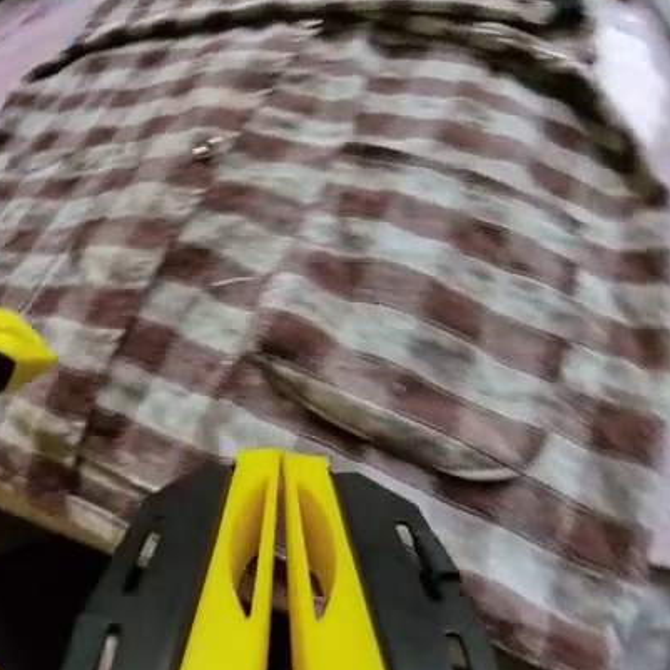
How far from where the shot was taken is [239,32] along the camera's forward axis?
0.402 m

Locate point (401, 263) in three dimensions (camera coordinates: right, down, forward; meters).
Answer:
(0.039, -0.042, 0.275)

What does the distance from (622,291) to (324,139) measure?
8.78 inches

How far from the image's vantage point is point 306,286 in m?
0.274

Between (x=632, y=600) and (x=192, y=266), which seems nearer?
(x=632, y=600)

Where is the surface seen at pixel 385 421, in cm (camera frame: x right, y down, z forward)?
(2.5, 4.2, 23.0)

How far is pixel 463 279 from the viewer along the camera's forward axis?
270mm

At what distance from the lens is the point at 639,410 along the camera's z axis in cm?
22.3

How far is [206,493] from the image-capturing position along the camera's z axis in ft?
0.298

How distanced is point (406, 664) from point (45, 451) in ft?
0.860

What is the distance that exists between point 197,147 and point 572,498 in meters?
0.324

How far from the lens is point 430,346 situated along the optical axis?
251mm

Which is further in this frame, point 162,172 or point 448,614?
point 162,172

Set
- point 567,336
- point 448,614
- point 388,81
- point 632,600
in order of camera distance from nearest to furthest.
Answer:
point 448,614
point 632,600
point 567,336
point 388,81

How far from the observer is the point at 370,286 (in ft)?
0.884

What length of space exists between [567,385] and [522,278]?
0.068m

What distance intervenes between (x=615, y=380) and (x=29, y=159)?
0.505 meters

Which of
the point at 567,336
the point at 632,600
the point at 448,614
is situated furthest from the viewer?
the point at 567,336

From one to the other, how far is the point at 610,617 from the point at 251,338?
241mm

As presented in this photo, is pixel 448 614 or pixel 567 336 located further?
pixel 567 336

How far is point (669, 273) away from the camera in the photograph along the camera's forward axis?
0.833 feet

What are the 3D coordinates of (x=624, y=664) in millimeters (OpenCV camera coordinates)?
(161, 159, 180)

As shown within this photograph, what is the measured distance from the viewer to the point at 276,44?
38.3 cm
